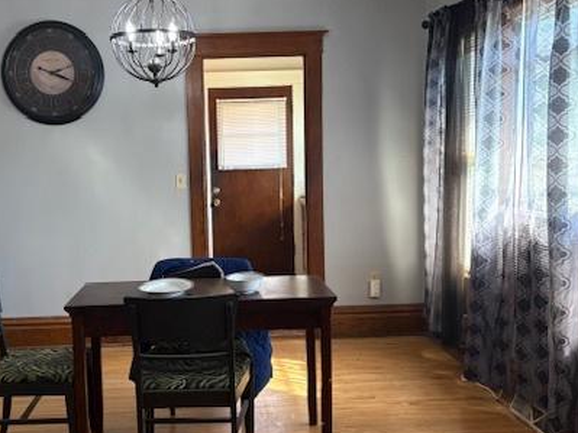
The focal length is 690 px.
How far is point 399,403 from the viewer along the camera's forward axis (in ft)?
11.9

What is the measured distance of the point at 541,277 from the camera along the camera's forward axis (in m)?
3.14

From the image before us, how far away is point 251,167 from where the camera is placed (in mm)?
6706

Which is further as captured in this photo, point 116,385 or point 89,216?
point 89,216

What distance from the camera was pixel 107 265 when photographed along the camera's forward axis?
461 centimetres

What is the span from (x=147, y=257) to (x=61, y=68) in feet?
4.48

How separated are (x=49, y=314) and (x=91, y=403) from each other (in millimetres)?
1561

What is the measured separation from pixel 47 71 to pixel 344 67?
1.96 meters

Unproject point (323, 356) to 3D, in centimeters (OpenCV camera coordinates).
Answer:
(14, 59, 291)

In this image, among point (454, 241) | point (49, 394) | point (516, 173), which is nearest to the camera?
point (49, 394)

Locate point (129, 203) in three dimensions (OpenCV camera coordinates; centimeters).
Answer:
(-107, -9, 459)

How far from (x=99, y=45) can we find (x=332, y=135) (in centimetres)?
166

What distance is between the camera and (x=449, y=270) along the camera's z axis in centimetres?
428

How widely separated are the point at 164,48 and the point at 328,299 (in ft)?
4.47

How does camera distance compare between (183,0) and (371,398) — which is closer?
(371,398)

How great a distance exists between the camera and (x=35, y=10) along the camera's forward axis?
14.4 ft

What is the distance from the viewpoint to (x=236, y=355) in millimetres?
2947

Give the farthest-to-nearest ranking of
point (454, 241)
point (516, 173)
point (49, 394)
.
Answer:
point (454, 241) > point (516, 173) > point (49, 394)

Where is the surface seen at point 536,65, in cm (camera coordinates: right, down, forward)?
(108, -66, 315)

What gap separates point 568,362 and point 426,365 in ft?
4.56

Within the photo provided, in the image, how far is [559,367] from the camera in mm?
2966

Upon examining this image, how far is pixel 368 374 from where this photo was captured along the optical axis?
4085mm
